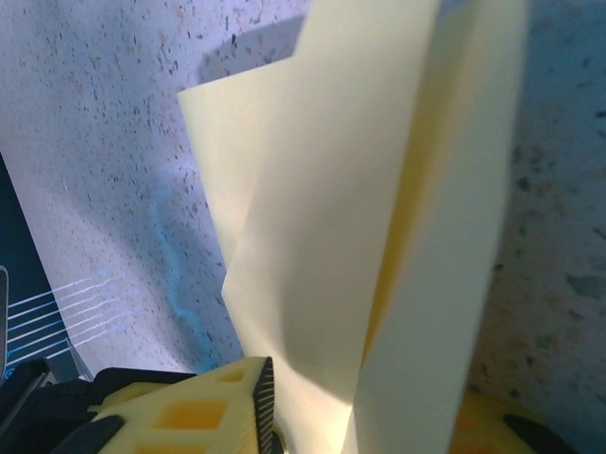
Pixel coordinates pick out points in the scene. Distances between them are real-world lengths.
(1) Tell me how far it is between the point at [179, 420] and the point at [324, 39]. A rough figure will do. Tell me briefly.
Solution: About 7cm.
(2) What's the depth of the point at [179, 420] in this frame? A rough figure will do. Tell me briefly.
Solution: Depth: 7cm.
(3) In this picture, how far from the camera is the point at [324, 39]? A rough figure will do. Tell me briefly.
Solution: Approximately 7cm.
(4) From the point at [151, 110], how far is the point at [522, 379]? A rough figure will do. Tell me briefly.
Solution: ~13cm
